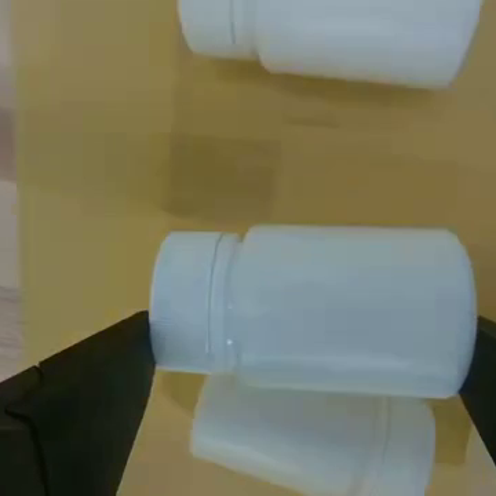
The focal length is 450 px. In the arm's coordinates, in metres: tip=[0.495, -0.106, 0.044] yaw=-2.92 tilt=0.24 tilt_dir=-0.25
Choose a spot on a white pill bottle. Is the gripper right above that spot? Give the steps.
White pill bottle: pixel (312, 309)
Going straight down, the gripper lands at: (303, 326)
Gap right in the image ≈ 0.003 m
Gap up in the image ≈ 0.011 m
Image right, in the arm's axes = (cos(yaw), sin(yaw)) = (cos(-2.92), sin(-2.92)) = (-0.976, -0.220)
Image up, in the arm's axes = (-sin(yaw), cos(yaw)) = (0.220, -0.976)
Move = gap right × image right + gap up × image up = 0.003 × (-0.976, -0.220) + 0.011 × (0.220, -0.976) = (-0.001, -0.011) m
New position = tip + move = (0.495, -0.106) + (-0.001, -0.011) = (0.494, -0.117) m
Distance to move = √((-0.001)² + (-0.011)²) = 0.011 m
Lined up (within 0.02 m)? 0.011 < 0.02, so yes
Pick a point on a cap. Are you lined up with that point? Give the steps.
Cap: pixel (218, 43)
Going straight down, the gripper lands at: (303, 326)
Gap right in the image ≈ -0.026 m
Gap up in the image ≈ 0.068 m
Image right, in the arm's axes = (cos(yaw), sin(yaw)) = (cos(-2.92), sin(-2.92)) = (-0.976, -0.220)
Image up, in the arm's axes = (-sin(yaw), cos(yaw)) = (0.220, -0.976)
Move = gap right × image right + gap up × image up = -0.026 × (-0.976, -0.220) + 0.068 × (0.220, -0.976) = (0.040, -0.061) m
New position = tip + move = (0.495, -0.106) + (0.040, -0.061) = (0.535, -0.167) m
Distance to move = √(0.040² + (-0.061)²) = 0.073 m
Lined up (within 0.02 m)? 0.073 ≥ 0.02, so no
